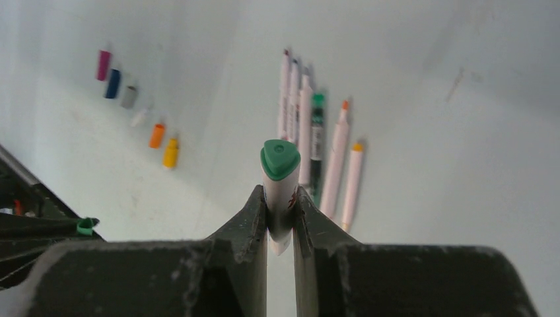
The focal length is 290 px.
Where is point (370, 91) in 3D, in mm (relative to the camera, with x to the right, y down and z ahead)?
(74, -57, 238)

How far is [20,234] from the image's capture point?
0.237m

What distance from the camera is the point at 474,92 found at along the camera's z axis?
205 mm

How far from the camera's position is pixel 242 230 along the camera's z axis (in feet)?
0.288

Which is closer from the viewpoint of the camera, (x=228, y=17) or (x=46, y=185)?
(x=228, y=17)

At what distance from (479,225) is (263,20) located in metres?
0.258

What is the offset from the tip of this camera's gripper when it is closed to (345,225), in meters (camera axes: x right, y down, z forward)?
(0.058, 0.043, 0.109)

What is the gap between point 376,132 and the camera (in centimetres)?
24.0

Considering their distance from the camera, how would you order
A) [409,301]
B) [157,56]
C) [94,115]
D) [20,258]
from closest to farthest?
[409,301] → [20,258] → [157,56] → [94,115]

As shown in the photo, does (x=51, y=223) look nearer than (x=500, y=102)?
No

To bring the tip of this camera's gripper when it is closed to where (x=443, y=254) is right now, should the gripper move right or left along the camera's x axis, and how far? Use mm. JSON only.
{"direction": "right", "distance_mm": 20}

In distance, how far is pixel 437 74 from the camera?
0.703 ft

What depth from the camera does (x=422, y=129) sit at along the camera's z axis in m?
0.224

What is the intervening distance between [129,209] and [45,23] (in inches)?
12.79

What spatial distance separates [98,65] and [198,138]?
0.207 meters

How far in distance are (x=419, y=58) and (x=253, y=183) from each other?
0.194 metres

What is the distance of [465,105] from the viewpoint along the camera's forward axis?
20.9cm

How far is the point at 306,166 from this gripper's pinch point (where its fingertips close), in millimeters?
119

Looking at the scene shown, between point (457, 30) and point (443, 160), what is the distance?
9.7 cm

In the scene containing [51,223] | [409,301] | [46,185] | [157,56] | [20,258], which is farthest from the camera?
[46,185]

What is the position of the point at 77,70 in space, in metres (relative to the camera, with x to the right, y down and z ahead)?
(-0.308, -0.132, 0.423)

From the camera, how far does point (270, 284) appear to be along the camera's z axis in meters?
0.315

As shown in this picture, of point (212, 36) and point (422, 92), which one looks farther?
point (212, 36)

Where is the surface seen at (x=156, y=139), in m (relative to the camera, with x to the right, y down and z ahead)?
(-0.158, -0.024, 0.355)

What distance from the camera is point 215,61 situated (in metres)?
0.305

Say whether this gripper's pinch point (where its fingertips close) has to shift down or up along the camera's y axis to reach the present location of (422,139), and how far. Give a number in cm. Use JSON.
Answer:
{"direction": "up", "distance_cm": 3.4}

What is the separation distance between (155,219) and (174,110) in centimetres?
15.5
